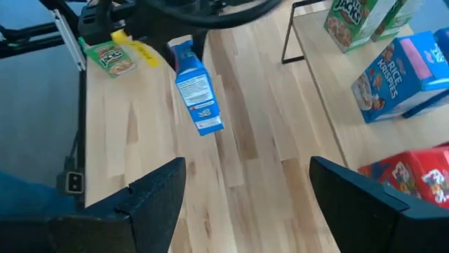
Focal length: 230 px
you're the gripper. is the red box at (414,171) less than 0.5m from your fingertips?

yes

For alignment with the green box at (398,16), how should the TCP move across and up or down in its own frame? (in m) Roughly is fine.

right 0.25m; up 0.09m

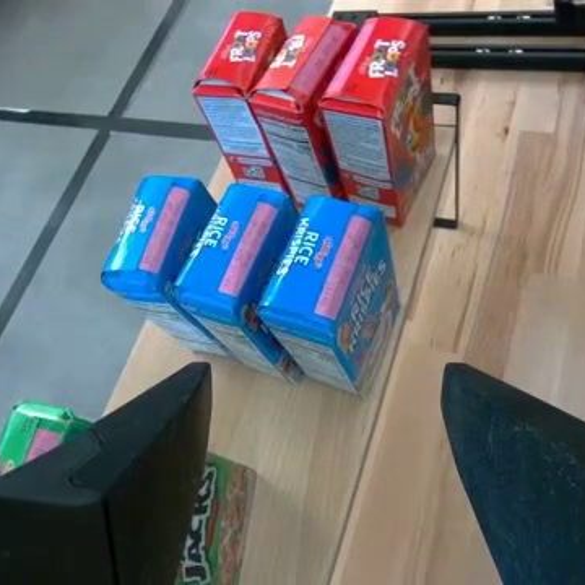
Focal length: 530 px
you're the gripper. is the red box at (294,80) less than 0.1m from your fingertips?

no

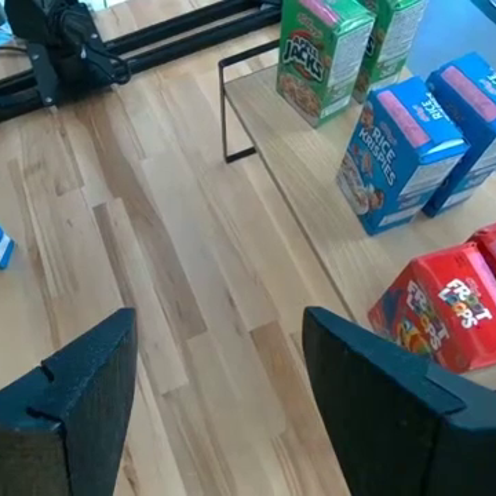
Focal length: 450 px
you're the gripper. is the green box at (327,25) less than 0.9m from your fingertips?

yes

